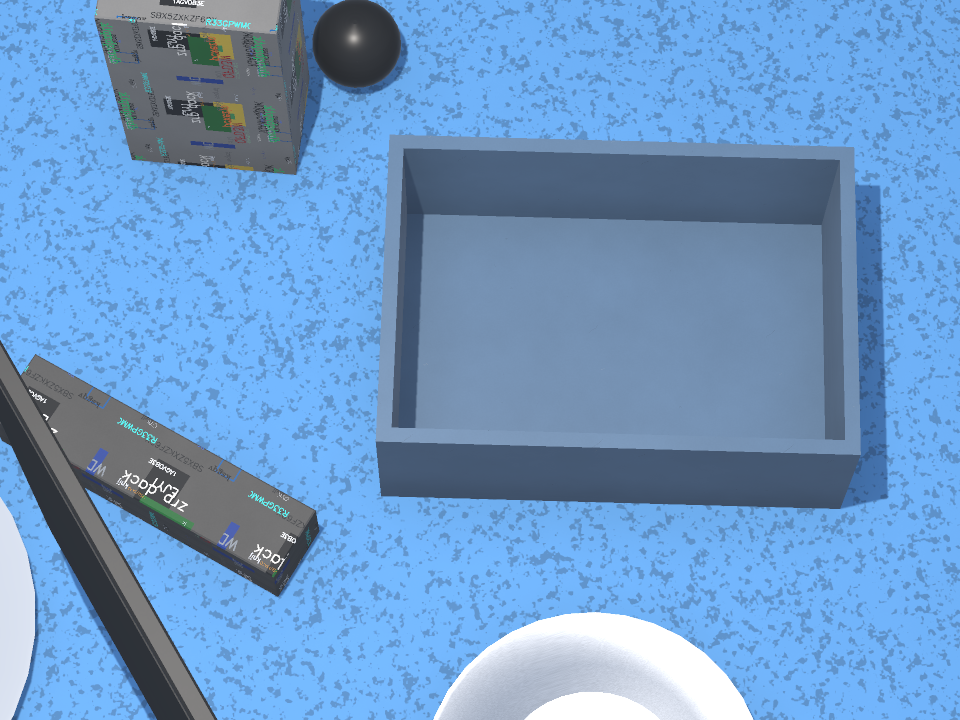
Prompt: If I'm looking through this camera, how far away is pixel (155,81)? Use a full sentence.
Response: Seen from the camera, pixel (155,81) lies at a depth of 5.0 ft.

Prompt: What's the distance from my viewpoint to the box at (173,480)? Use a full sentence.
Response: Seen from the camera, the box at (173,480) lies at a depth of 5.0 ft.

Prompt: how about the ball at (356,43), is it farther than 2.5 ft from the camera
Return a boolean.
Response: True

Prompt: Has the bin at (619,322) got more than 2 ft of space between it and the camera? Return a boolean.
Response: True

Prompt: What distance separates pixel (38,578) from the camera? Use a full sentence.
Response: The range from the camera to pixel (38,578) is 5.0 ft.

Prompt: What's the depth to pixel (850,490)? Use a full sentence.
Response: Measured from the camera, pixel (850,490) is 5.1 ft away.

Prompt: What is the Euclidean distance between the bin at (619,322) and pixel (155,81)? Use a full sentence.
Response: In the real scene, the bin at (619,322) and pixel (155,81) are separated by 1.0 ft, point to point.

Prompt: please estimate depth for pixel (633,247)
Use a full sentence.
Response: The estimated depth of pixel (633,247) from the camera is 5.2 ft.

